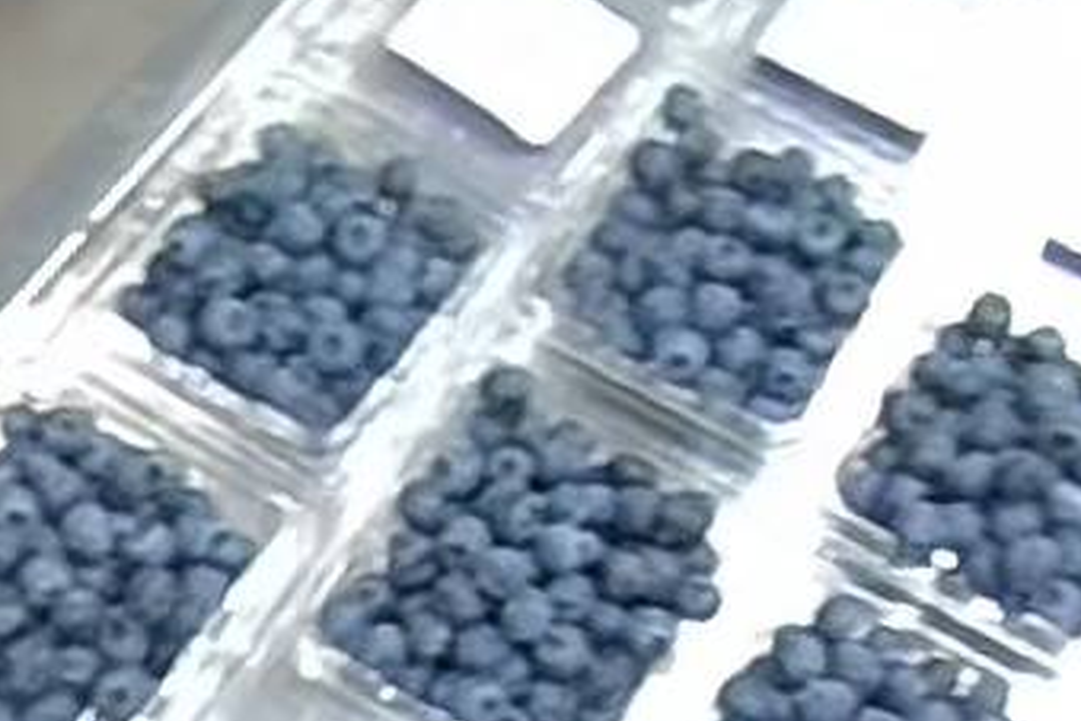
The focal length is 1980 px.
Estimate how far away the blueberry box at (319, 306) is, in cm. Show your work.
Endpoints: (422, 145), (178, 422)
Actual span ≈ 12.2 cm
Span in the image = √((422 − 178)² + (422 − 145)²) = 369 px
Depth = focal length × actual span / span in the image = 1980 × 12.2 / 369 = 65.5 cm
